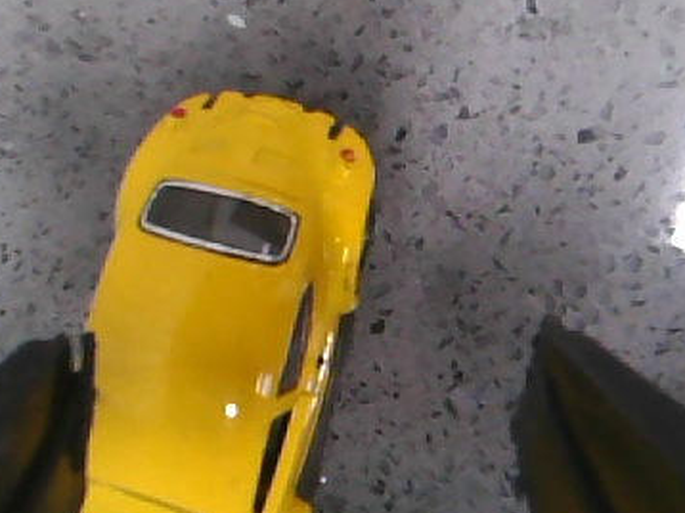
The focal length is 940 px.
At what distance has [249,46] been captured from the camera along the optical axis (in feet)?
0.596

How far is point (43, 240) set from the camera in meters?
0.196

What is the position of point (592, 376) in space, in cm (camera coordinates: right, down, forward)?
(2.5, 1.2, 9.9)

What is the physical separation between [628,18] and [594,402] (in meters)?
0.095

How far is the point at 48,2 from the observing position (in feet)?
0.616

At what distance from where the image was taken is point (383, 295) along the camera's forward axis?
0.606 ft

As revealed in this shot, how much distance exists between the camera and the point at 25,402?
0.094 meters

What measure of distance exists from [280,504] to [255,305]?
0.039m

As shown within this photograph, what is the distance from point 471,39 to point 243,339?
0.071 metres

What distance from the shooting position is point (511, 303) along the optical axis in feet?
0.592

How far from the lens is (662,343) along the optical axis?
0.177 meters

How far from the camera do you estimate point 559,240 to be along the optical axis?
0.581 ft

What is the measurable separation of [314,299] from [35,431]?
0.067 m

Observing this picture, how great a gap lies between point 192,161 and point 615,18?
3.15 inches

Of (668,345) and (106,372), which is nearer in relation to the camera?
(106,372)

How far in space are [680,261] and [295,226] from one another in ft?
0.235

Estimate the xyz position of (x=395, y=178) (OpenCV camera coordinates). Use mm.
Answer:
(10, -15, 181)

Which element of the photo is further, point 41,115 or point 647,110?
point 41,115

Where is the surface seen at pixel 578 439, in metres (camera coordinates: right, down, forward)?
(0.024, 0.019, 0.100)

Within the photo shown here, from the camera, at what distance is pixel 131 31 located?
18.6cm
